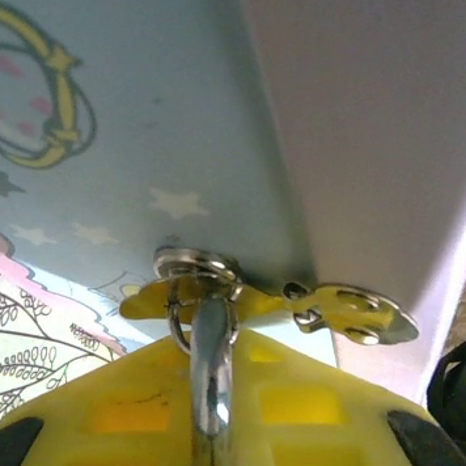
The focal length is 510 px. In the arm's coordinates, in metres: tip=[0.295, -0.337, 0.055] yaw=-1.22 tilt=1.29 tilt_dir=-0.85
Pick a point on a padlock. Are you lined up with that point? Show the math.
Padlock: at (251, 309)
Where the gripper would land if it went straight down: (40, 333)
Gap right in the image ≈ -0.006 m, after correcting for the viewing angle (in raw pixels, the point is right of the landing spot)
Gap up in the image ≈ 0.012 m
Image right, in the arm's axes = (cos(yaw), sin(yaw)) = (cos(-1.22), sin(-1.22)) = (0.344, -0.939)
Image up, in the arm's axes = (-sin(yaw), cos(yaw)) = (0.939, 0.344)
Move = gap right × image right + gap up × image up = -0.006 × (0.344, -0.939) + 0.012 × (0.939, 0.344) = (0.009, 0.010) m
Goal = tip + move = (0.295, -0.337) + (0.009, 0.010) = (0.304, -0.327) m
Distance to move = √(0.009² + 0.010²) = 0.013 m
Lined up (within 0.02 m)? 0.013 < 0.02, so yes
